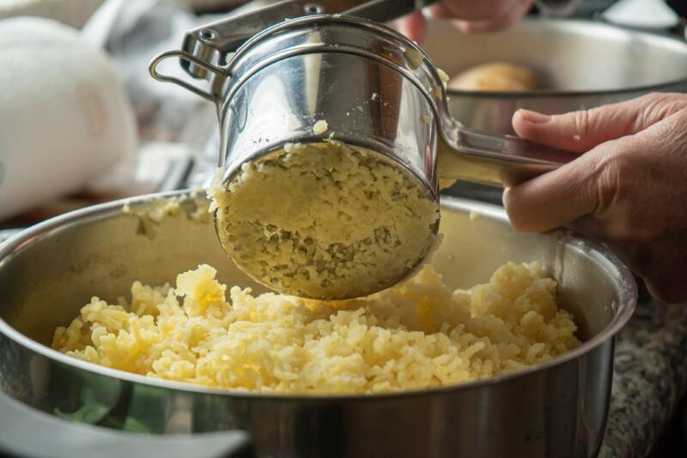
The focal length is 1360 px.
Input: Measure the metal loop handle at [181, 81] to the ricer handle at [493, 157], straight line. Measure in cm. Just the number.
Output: 11.9
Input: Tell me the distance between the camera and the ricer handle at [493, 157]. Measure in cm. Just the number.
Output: 50.3
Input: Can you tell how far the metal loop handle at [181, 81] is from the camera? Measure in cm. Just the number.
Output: 49.9
